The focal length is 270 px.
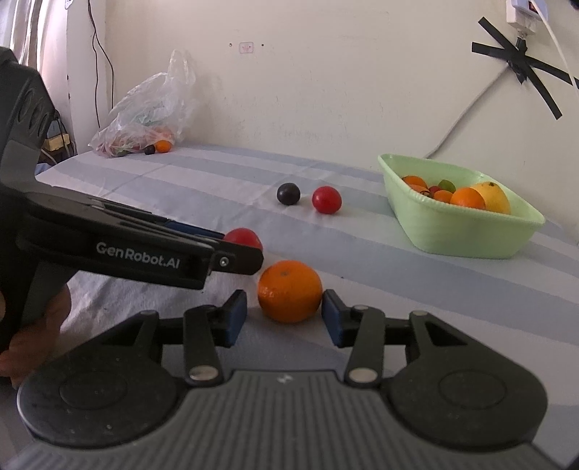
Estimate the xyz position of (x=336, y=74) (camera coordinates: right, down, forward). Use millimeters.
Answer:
(92, -269, 399)

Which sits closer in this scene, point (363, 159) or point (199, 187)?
point (199, 187)

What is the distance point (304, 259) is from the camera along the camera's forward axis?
0.678 feet

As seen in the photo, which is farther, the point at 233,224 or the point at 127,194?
the point at 127,194

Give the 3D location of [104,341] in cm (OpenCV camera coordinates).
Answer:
(-5.3, 3.3, 6.2)

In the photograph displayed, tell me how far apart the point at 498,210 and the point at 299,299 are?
0.219 m

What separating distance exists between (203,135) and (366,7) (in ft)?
1.463

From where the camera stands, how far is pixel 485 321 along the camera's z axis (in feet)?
0.466

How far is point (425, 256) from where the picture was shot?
8.31 inches

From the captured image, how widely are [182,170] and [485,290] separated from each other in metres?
0.417

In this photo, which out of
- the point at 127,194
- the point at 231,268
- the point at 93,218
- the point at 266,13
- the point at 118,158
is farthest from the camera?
the point at 118,158

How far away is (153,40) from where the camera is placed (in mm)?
512

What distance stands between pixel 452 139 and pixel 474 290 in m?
0.302

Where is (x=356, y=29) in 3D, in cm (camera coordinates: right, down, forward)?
(12.2, -33.3, 34.1)

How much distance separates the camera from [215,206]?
28.3cm

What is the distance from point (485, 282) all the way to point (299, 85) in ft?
1.398

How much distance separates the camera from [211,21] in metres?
0.433

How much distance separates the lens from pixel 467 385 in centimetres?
4.4

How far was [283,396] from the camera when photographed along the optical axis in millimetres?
50

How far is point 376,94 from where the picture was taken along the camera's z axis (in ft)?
1.269

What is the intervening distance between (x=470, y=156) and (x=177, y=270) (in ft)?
1.495

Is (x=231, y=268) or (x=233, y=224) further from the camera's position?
(x=233, y=224)

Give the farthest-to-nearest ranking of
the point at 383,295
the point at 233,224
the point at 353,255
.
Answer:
1. the point at 233,224
2. the point at 353,255
3. the point at 383,295
